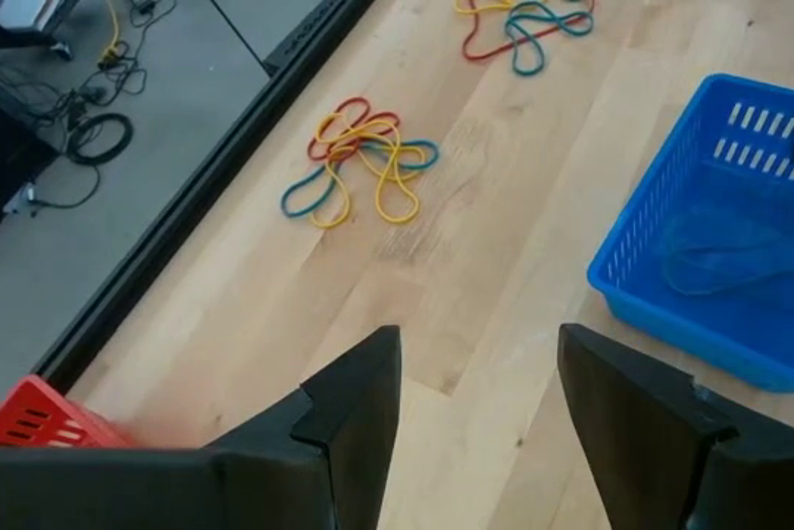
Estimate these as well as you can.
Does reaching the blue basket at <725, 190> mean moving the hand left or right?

Right, no doubt.

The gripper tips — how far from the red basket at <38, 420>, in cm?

My estimate: 31.4 centimetres.

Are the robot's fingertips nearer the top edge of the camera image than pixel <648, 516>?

Yes.

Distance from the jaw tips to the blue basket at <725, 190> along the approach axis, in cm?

Approximately 19.2 centimetres.

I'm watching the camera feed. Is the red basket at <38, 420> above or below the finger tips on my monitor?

The red basket at <38, 420> appears below the finger tips in the image.

